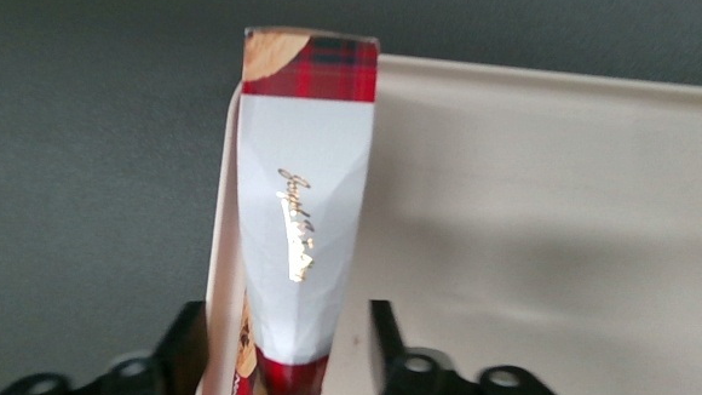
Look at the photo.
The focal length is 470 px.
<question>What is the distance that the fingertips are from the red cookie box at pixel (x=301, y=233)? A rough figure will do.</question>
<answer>2 inches</answer>
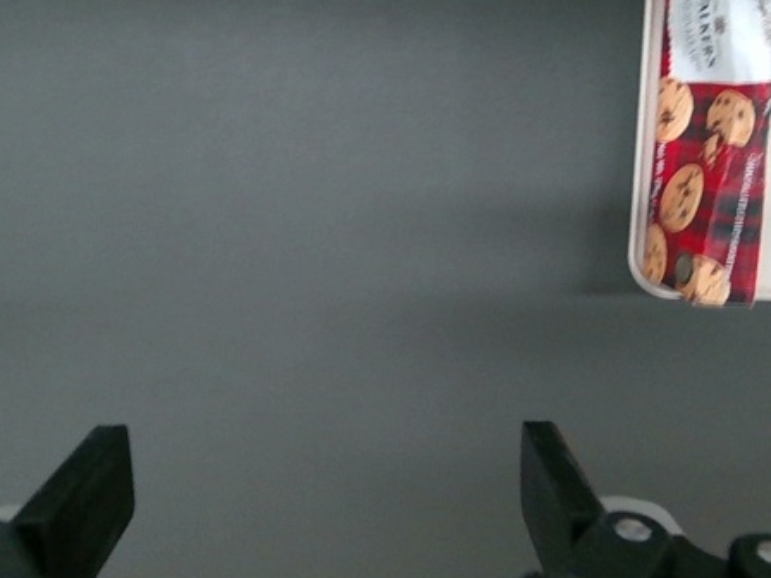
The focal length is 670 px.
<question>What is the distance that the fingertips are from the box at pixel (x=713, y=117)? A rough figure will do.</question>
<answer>15 inches</answer>
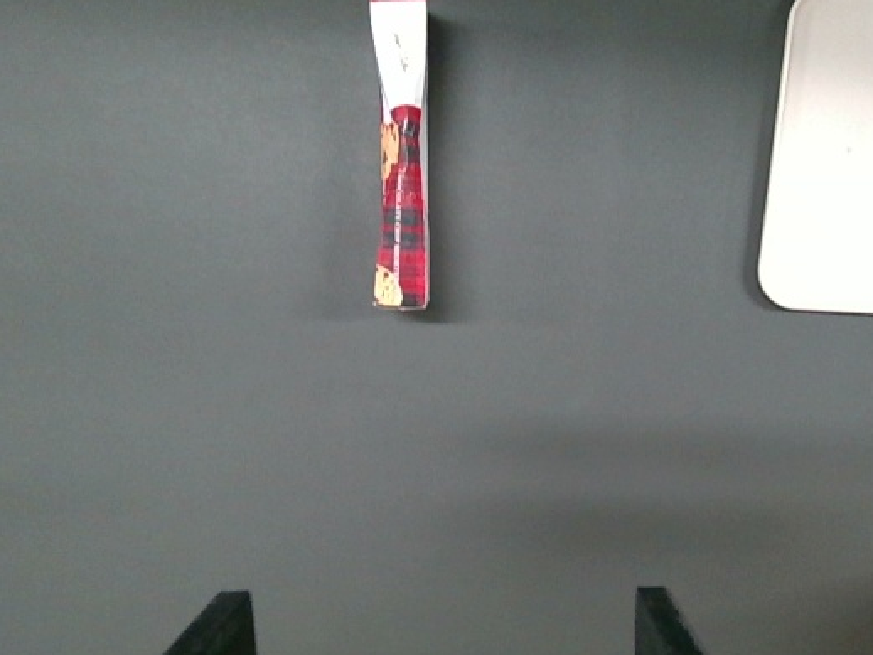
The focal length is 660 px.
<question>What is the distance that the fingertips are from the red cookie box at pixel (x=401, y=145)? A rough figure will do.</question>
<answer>15 inches</answer>
